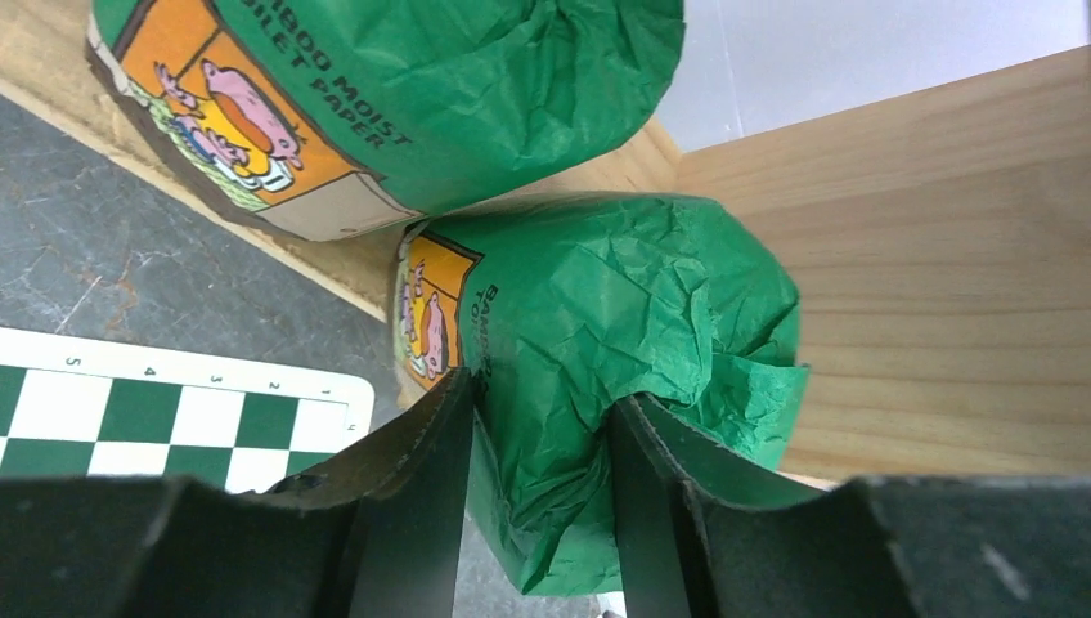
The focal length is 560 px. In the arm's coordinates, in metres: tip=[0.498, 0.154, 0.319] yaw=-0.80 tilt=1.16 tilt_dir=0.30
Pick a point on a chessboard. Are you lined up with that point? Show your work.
Chessboard: pixel (115, 408)
Going straight down, the gripper lands at: (538, 374)
Offset right in the picture ≈ -0.048 m
Offset up in the picture ≈ -0.028 m
Picture right, in the arm's axes = (cos(yaw), sin(yaw)) = (cos(-0.80), sin(-0.80)) = (0.697, -0.717)
Picture up, in the arm's axes = (-sin(yaw), cos(yaw)) = (0.717, 0.697)
Move = offset right * picture right + offset up * picture up = -0.048 * (0.697, -0.717) + (-0.028) * (0.717, 0.697) = (-0.054, 0.015) m
New position = tip + move = (0.498, 0.154) + (-0.054, 0.015) = (0.444, 0.169) m
Length of the move = sqrt((-0.054)^2 + 0.015^2) = 0.056 m
Lined up (within 0.02 m)? 0.056 >= 0.02, so no
